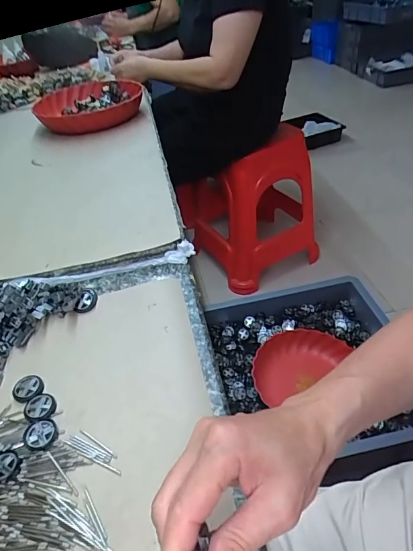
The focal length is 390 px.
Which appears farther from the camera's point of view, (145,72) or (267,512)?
(145,72)

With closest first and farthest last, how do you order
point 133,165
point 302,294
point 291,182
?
1. point 133,165
2. point 302,294
3. point 291,182

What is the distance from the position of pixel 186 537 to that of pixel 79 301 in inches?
12.30

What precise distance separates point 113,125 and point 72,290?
478mm

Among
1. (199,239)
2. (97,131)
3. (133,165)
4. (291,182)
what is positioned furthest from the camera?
(199,239)

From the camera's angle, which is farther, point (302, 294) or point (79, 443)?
point (302, 294)

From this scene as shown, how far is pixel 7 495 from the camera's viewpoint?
0.996 feet

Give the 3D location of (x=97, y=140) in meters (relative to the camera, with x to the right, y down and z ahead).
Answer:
(-0.210, -0.261, 0.761)

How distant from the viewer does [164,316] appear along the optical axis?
43.1cm

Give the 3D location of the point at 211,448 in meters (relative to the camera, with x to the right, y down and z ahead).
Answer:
(0.003, 0.089, 0.204)

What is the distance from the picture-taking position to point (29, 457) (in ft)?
1.065

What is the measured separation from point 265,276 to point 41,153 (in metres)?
0.905

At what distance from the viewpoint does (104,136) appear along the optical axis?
78.1 cm

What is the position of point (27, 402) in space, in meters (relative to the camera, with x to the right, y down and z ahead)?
(-0.166, 0.117, 0.365)

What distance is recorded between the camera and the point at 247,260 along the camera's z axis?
4.447 feet

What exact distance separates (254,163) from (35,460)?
104.6 centimetres

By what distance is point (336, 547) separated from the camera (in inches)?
16.60

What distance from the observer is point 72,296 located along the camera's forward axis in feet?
1.480

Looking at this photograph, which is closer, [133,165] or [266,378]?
[133,165]

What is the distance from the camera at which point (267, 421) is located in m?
0.233

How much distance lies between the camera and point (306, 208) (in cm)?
146.3

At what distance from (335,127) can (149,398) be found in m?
2.135

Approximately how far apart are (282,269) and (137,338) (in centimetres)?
111.3
